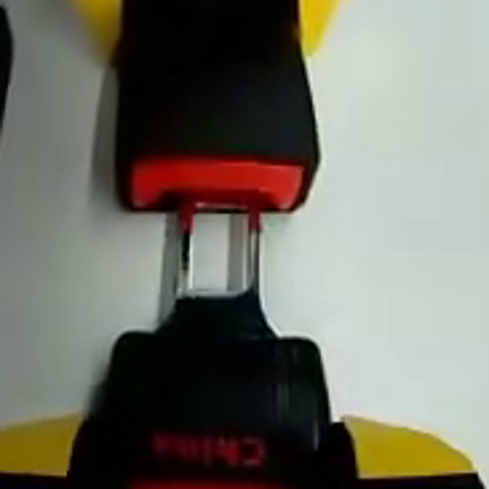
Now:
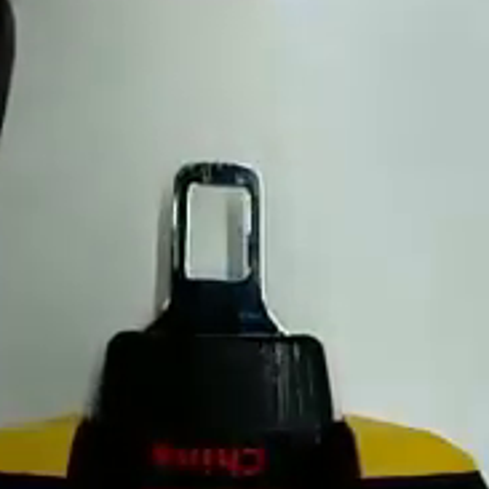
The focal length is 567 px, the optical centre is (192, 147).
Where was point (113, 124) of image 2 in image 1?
hidden
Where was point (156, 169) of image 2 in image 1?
out of view
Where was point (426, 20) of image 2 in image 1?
[460, 322]
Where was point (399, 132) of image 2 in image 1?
hidden
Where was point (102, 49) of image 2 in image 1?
[74, 360]
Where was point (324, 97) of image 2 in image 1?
hidden
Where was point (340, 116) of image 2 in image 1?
hidden
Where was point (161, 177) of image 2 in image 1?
out of view
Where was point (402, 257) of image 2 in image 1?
out of view
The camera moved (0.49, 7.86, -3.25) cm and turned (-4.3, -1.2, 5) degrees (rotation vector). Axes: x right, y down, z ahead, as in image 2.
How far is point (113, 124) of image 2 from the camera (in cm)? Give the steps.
Same point in image 1: hidden, so can't triangulate
Depth by eye: about 16.5 cm
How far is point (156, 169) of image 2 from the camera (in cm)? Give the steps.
Same point in image 1: out of view, so can't triangulate
Depth by eye: about 15.9 cm
